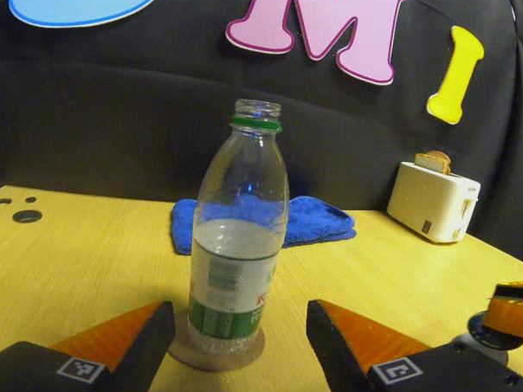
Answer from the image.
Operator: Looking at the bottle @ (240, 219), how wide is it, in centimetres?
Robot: Something like 6.0 centimetres.
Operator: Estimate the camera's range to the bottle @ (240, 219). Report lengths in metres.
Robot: The bottle @ (240, 219) sits about 0.166 metres away.
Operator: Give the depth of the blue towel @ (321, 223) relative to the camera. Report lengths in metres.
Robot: Roughly 0.497 metres from the viewpoint.
